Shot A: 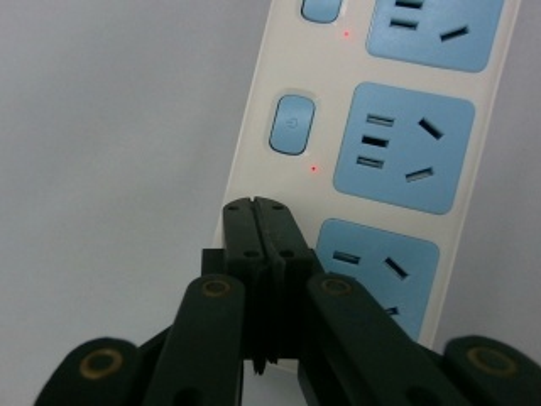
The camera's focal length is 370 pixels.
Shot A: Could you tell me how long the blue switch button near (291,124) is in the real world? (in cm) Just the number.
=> 1.8
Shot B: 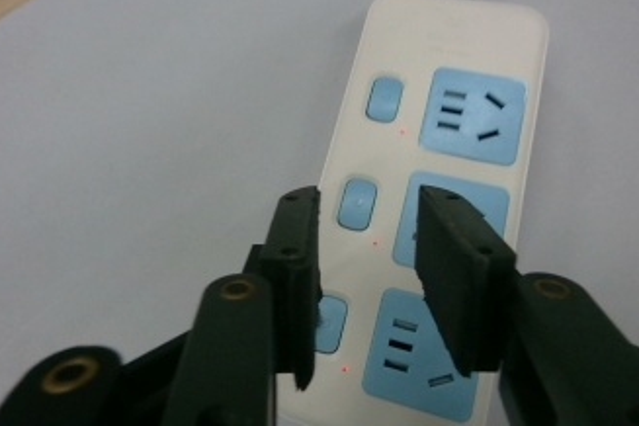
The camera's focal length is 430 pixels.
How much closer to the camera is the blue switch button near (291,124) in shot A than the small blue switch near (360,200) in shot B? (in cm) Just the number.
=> 3.7
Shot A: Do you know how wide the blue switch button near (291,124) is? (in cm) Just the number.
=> 1.0
